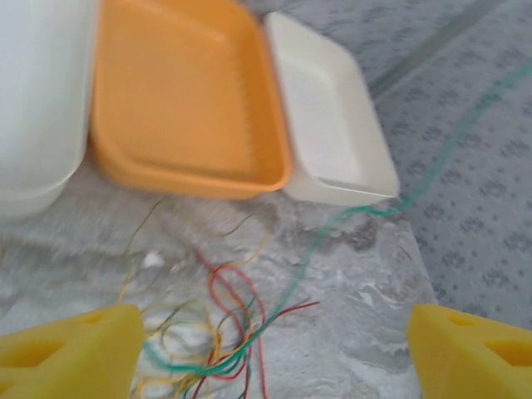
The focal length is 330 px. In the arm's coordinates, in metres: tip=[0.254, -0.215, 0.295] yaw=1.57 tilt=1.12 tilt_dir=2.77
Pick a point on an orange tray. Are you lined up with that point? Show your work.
Orange tray: at (189, 116)
Where the gripper would land if lowered vertically: (86, 371)
Error right in the image ≈ 0.044 m
Error up in the image ≈ 0.327 m
Image right, in the arm's axes = (cos(yaw), sin(yaw)) = (cos(1.57), sin(1.57)) = (0.001, 1.000)
Image up, in the arm's axes = (-sin(yaw), cos(yaw)) = (-1.000, 0.001)
Move = error right × image right + error up × image up = 0.044 × (0.001, 1.000) + 0.327 × (-1.000, 0.001) = (-0.327, 0.044) m
New position = tip + move = (0.254, -0.215) + (-0.327, 0.044) = (-0.073, -0.171) m
Length of the move = √((-0.327)² + 0.044²) = 0.330 m
Lined up (within 0.02 m)? 0.330 ≥ 0.02, so no
